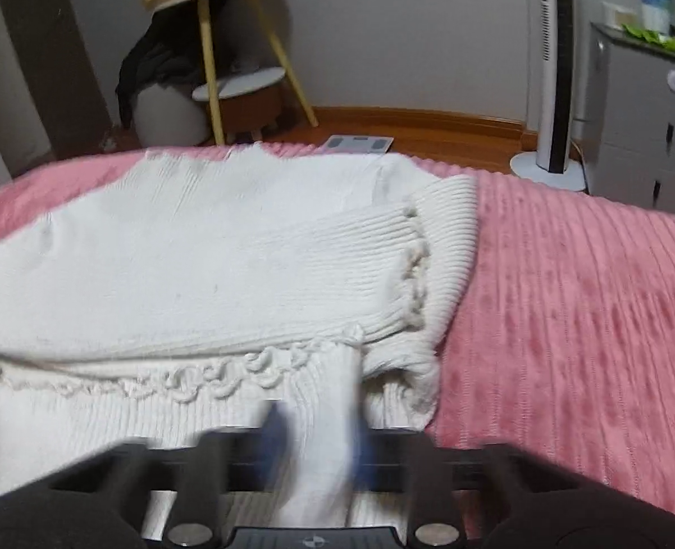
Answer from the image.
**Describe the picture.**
A white ribbed knit garment lies folded on a pink bed cover in front of a dark gripper, with a wooden floor, a slim white tower appliance and grey drawers in the background.

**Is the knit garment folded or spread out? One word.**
Folded

**Is the spot at pixel (x=489, y=139) located more distant from the camera compared to the folded white ribbed knit garment at (x=196, y=271)? (Y/N)**
Y

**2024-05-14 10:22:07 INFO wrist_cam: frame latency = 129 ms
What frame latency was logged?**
The logged frame latency was 129 ms.

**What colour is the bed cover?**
The bed cover is pink.

